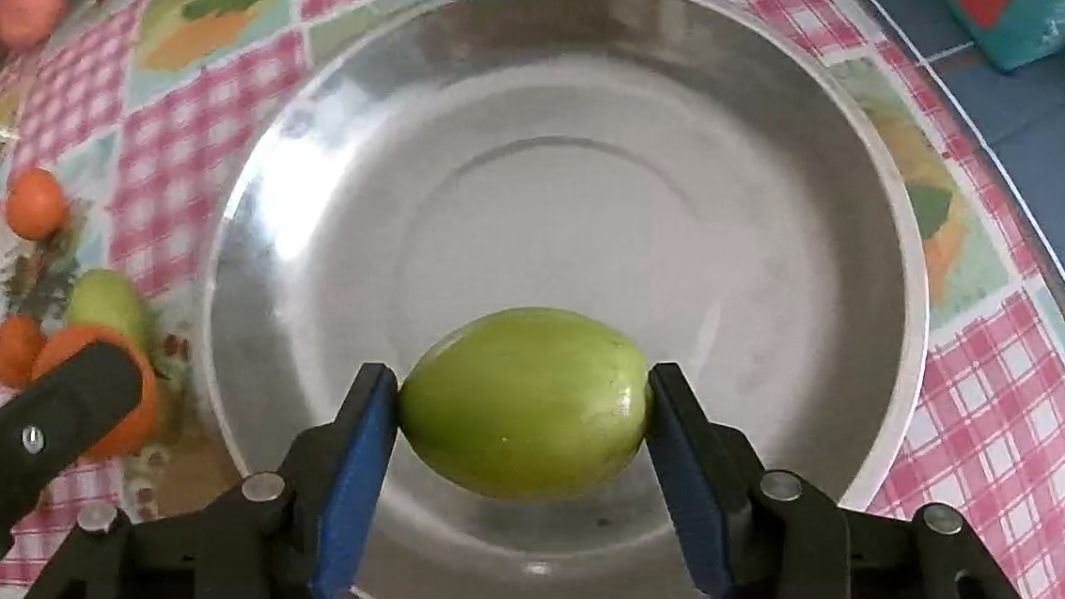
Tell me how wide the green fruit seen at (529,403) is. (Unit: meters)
0.048
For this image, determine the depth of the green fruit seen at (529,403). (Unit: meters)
0.099
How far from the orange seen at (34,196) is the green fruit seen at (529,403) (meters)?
0.295
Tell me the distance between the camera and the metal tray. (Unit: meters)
0.211
